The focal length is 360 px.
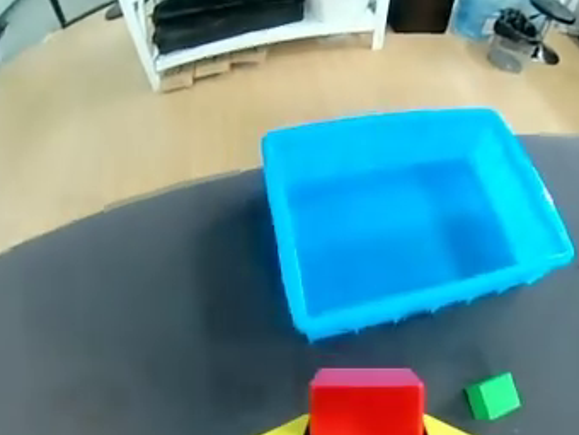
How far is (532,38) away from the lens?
133.5 centimetres

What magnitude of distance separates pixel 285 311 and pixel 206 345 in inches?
2.93

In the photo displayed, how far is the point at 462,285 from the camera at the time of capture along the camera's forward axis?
0.704ft

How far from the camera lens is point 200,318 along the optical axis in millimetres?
301

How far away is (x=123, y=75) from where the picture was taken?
1781mm

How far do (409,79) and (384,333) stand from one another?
1.503 meters

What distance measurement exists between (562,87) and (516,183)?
192.0 cm

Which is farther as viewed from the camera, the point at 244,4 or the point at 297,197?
the point at 244,4

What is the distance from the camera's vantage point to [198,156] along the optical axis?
4.494ft

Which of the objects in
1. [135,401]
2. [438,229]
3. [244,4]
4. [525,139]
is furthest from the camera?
[244,4]

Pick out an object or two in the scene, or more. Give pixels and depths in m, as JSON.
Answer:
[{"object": "blue plastic box", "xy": [384, 307], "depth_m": 0.215}, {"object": "red cube", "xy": [366, 427], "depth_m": 0.084}]

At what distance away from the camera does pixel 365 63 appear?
157.7cm

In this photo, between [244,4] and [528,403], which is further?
[244,4]

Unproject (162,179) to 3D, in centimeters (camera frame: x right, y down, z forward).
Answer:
(-49.5, -15.8, 133.5)

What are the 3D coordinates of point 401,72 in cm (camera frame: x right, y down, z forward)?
(48.0, -69.7, 153.1)

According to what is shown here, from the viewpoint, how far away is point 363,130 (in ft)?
0.994

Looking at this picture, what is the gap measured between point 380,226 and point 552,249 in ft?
0.509

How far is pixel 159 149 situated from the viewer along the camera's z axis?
4.666ft
